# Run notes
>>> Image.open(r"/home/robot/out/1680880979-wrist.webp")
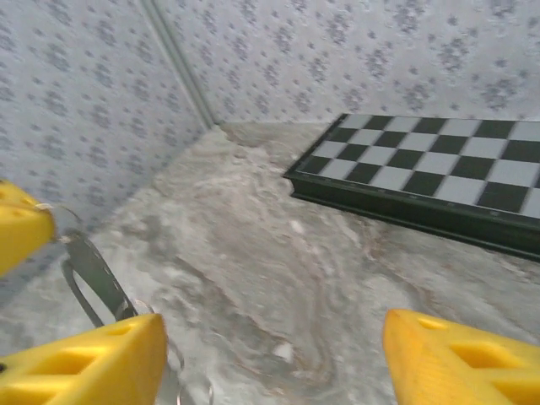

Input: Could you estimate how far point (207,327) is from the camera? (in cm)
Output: 38.9 cm
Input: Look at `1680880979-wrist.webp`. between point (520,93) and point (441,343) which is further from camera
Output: point (520,93)
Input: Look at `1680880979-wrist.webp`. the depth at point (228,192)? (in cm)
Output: 59.8 cm
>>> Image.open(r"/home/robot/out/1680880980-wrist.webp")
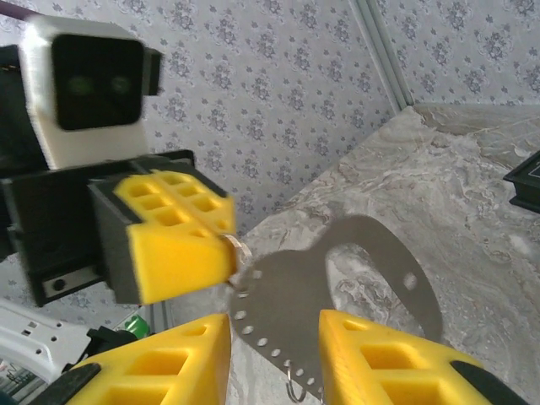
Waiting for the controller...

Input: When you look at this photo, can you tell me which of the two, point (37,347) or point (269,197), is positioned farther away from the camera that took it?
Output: point (269,197)
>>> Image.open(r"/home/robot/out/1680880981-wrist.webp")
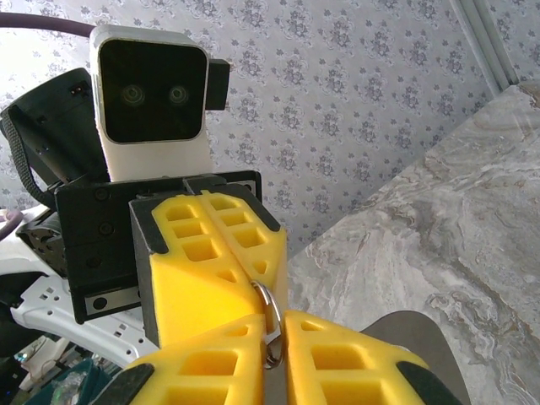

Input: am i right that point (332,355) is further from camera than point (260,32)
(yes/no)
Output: no
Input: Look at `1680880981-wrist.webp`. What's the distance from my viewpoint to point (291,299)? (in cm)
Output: 60.0 cm
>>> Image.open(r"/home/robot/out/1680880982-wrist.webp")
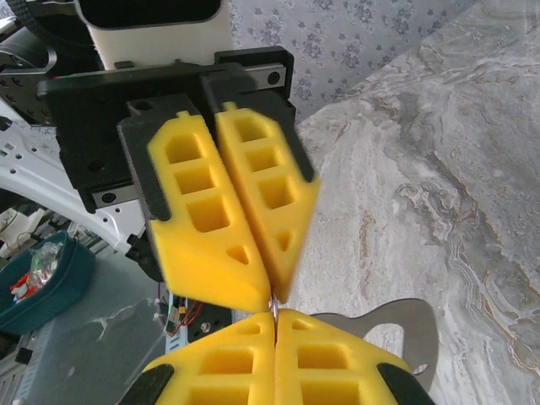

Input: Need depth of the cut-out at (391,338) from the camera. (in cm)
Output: 32.2 cm
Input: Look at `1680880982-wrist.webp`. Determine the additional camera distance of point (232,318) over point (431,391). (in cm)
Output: 17.1 cm
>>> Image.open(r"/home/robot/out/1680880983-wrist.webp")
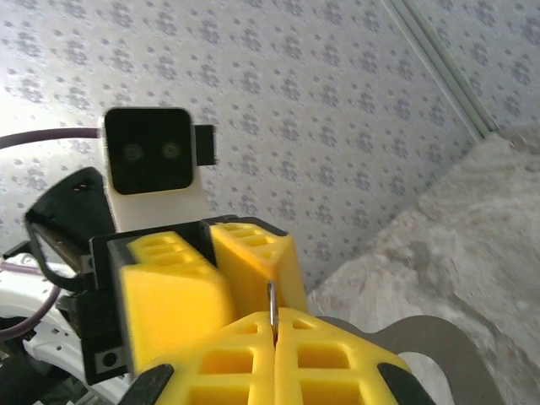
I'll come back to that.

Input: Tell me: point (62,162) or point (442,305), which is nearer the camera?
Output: point (442,305)
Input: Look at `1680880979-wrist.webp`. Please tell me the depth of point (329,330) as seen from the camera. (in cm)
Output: 33.4 cm
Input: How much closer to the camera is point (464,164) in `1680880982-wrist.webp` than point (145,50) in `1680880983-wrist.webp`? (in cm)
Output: 26.0 cm
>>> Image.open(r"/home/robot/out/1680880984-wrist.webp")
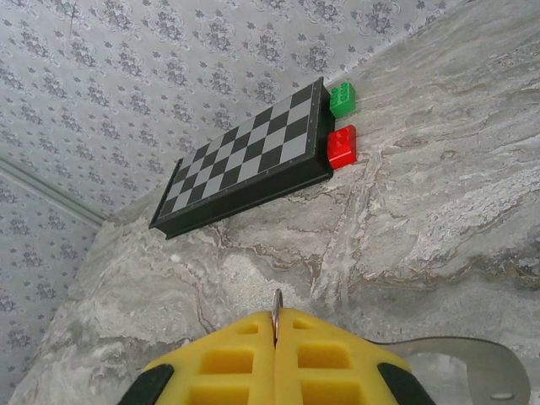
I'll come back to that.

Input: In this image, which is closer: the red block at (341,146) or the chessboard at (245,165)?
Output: the red block
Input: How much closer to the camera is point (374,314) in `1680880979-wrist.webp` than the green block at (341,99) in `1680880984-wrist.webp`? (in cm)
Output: 14.4 cm
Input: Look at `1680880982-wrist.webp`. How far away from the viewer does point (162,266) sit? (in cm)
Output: 9.7 cm
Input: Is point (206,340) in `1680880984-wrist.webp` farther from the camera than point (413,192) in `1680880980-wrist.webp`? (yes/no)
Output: no
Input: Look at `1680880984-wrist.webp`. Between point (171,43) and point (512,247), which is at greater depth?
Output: point (171,43)
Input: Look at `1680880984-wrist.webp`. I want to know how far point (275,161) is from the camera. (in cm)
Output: 45.2 cm
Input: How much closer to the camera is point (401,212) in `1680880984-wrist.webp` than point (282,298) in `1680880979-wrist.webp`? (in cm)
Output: 5.9 cm
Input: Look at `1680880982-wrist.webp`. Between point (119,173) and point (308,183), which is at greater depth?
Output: point (119,173)
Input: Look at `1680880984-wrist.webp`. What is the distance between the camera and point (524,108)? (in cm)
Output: 30.5 cm
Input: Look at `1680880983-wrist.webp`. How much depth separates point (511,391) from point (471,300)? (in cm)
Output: 10.8 cm
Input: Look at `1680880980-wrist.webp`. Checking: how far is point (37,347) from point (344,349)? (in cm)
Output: 44.0 cm
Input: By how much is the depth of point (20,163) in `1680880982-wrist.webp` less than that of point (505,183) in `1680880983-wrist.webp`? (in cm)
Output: 17.8 cm
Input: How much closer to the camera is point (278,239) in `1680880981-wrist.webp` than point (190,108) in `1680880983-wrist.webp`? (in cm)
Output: 56.6 cm
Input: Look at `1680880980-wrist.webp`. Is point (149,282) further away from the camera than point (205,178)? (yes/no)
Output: no
